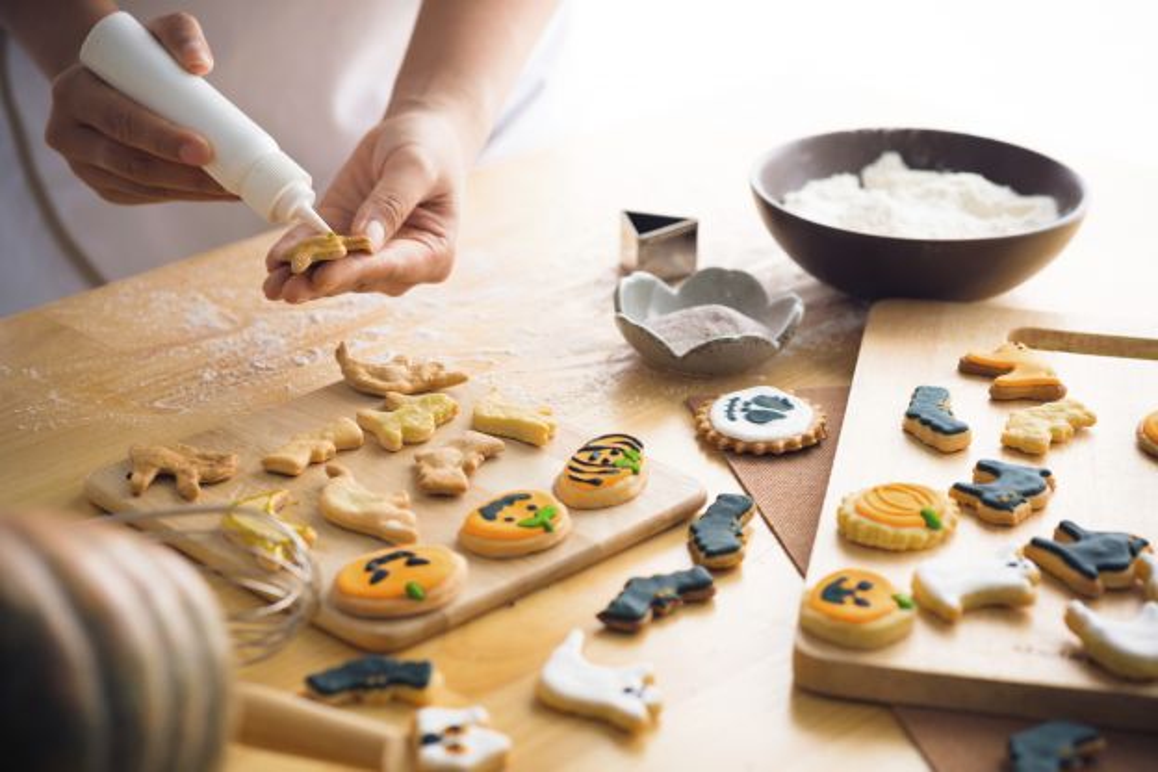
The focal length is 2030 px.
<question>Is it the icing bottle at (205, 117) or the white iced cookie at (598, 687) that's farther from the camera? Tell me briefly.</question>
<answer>The icing bottle.</answer>
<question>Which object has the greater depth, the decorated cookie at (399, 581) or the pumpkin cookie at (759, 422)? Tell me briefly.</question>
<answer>The pumpkin cookie, it's more distant.</answer>
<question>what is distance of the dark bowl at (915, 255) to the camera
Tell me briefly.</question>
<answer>The camera is 105 cm from the dark bowl at (915, 255).</answer>
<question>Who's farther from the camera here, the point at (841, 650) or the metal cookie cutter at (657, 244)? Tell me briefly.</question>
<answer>The metal cookie cutter at (657, 244) is the farther one.</answer>
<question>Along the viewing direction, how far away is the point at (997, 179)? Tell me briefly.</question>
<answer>The camera is 114 cm from the point at (997, 179).</answer>
